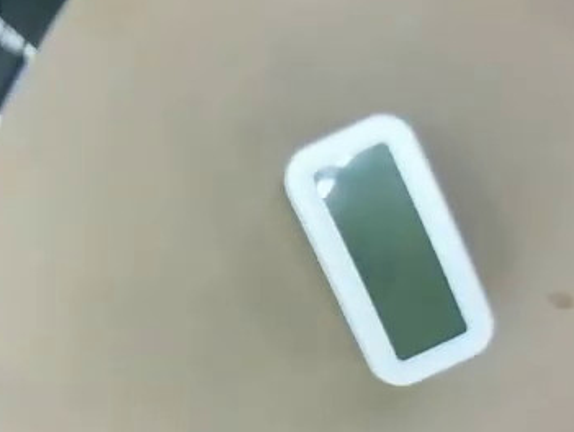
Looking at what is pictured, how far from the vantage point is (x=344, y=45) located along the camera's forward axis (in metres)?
0.34

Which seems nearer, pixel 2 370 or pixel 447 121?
pixel 447 121

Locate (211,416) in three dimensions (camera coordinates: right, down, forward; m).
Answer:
(-0.047, 0.124, 0.353)

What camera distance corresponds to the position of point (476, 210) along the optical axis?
0.34 meters

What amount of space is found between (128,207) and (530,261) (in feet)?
0.80

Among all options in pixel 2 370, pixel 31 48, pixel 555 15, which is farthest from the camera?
pixel 31 48

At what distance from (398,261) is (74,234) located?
0.20 meters

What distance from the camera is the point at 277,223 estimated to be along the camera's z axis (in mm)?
343

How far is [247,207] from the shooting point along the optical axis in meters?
0.34

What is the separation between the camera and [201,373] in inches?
13.82

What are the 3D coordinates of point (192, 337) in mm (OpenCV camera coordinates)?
(-58, 73, 350)

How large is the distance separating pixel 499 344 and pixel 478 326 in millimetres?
58

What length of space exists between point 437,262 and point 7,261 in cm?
26.4

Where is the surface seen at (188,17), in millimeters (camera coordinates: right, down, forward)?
(-58, -119, 339)

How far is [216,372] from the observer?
35.1 cm

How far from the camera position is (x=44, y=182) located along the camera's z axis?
0.35 metres

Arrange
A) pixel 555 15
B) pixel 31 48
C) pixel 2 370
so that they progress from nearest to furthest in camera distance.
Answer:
pixel 555 15 → pixel 2 370 → pixel 31 48

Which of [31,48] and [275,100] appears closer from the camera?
[275,100]

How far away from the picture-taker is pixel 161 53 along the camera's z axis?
341 mm

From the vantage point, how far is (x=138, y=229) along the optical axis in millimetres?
348

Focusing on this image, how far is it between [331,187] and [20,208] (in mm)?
199

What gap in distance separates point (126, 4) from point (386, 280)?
0.22 m
